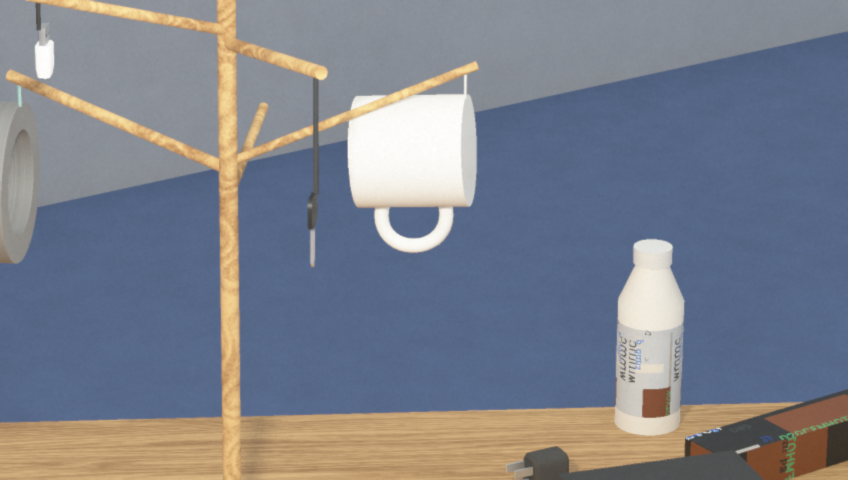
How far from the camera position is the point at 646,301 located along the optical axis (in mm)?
2788

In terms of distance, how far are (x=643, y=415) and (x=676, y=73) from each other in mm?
2831

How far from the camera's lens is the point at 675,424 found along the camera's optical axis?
2.834 metres

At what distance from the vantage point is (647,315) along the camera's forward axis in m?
2.788

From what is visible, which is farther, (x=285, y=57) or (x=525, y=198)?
(x=525, y=198)

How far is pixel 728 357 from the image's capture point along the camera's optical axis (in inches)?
179.76

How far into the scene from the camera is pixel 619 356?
2.818 meters

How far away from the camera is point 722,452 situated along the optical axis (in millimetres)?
2612

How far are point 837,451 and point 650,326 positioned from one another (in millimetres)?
173

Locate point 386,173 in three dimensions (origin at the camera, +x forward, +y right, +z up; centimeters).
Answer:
(248.0, -2.6, 4.6)

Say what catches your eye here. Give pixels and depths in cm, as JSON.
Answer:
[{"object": "mug", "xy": [413, 161], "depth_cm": 247.5}, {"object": "USB stick", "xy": [44, 53], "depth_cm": 231.7}]

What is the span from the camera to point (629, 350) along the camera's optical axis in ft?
9.204

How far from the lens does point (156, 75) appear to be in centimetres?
508.8

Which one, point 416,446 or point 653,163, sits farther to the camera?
point 653,163

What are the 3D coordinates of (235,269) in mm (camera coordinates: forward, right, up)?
(2501, -131, -20)

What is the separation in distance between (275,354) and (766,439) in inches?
74.19

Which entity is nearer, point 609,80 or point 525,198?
point 525,198

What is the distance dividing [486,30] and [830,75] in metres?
0.582
